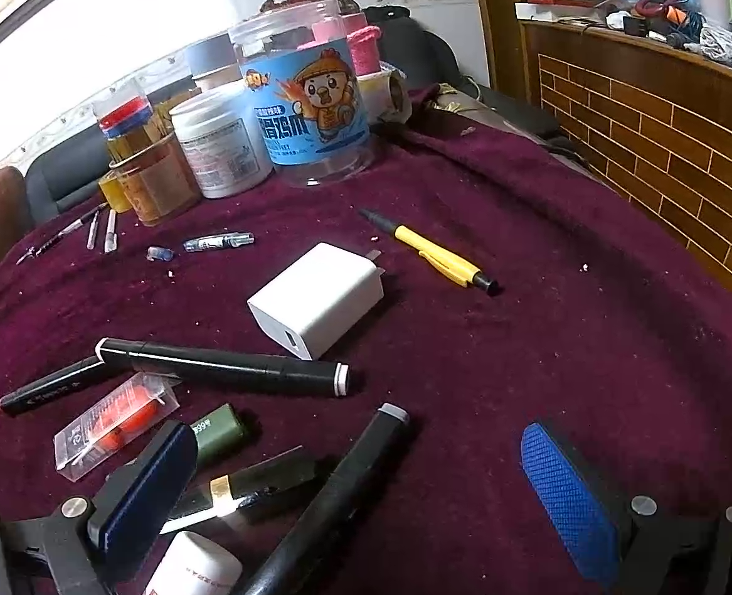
(1) Which has the lower depth value, the yellow pen at x=437, y=258 or the white square charger at x=317, y=298? Use a full sentence.
Solution: In the comparison between the yellow pen at x=437, y=258 and the white square charger at x=317, y=298, the closer to the camera is the white square charger.
(2) Which has the lower depth value, the blue cartoon label at x=310, y=113 or the surface at x=580, y=486? Use a full sentence.
Solution: In the comparison between the blue cartoon label at x=310, y=113 and the surface at x=580, y=486, the closer to the camera is the surface at x=580, y=486.
(3) Which has the lower depth value, the surface at x=584, y=49 or the surface at x=206, y=58? Use a full sentence.
Solution: In the comparison between the surface at x=584, y=49 and the surface at x=206, y=58, the closer to the camera is the surface at x=206, y=58.
(4) Which has the lower depth value, the surface at x=587, y=199 or the surface at x=629, y=172? Use a full sentence.
Solution: In the comparison between the surface at x=587, y=199 and the surface at x=629, y=172, the closer to the camera is the surface at x=587, y=199.
(5) Tell me the distance between the camera and the surface at x=114, y=439. I need it in centimeters. Use a full sentence.
Solution: Measured from the camera, the surface at x=114, y=439 is 16.2 centimeters away.
(6) What's the distance to the surface at x=604, y=292 from the camera position? I need it in centimeters. Use a full sentence.
Solution: The surface at x=604, y=292 appears at a camera distance of 17.8 centimeters.
